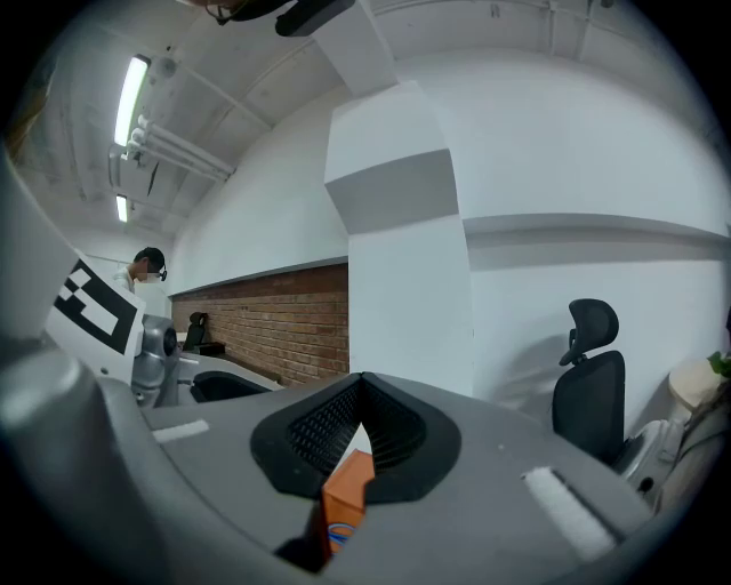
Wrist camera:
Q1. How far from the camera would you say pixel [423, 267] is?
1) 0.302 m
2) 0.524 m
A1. 2)

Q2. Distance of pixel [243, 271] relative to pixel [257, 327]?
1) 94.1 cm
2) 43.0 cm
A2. 2)

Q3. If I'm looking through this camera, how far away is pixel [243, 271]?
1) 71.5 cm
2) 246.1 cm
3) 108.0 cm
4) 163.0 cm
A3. 3)

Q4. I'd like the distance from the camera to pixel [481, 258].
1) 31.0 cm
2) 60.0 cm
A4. 2)

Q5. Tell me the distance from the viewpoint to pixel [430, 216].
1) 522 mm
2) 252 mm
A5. 1)

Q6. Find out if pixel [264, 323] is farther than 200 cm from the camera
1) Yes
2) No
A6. 2)

